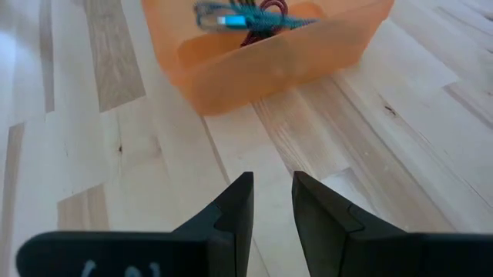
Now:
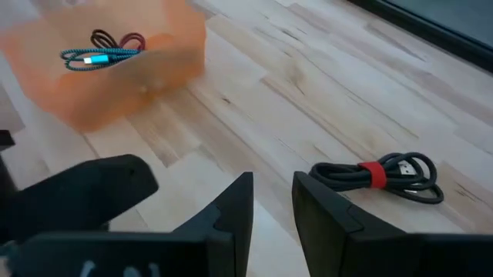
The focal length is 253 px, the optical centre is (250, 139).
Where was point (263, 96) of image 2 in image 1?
[447, 113]
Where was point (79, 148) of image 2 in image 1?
[195, 132]
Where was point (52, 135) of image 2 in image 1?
[169, 109]
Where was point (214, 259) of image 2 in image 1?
on the gripper
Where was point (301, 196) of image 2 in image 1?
on the gripper
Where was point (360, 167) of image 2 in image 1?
out of view
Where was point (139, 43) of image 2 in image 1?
[279, 11]
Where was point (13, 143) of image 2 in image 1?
moved
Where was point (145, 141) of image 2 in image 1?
[274, 144]
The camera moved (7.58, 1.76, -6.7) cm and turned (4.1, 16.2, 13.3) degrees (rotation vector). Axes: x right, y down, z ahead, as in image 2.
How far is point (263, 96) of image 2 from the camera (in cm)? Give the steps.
Same point in image 1: (447, 113)
Lens distortion: small
Corrected for the turn = (447, 113) rotated by (-4.1, -16.2, -13.3) degrees = (343, 103)
Parallax in x = 343 - 263 = 80 px
Pixels from centre = 343 - 250 = 93 px
Depth = (focal length * move right - pixels from centre * move ahead) / parallax = (253 * 7.58 - 93 * (-6.7)) / 80 = (1917.74 - (-623.1)) / 80 = 2540.84 / 80 = 31.8 cm
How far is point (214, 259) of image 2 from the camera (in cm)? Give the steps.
Same point in image 1: it moves with the camera, so can't triangulate
Depth ≈ 4.2 cm
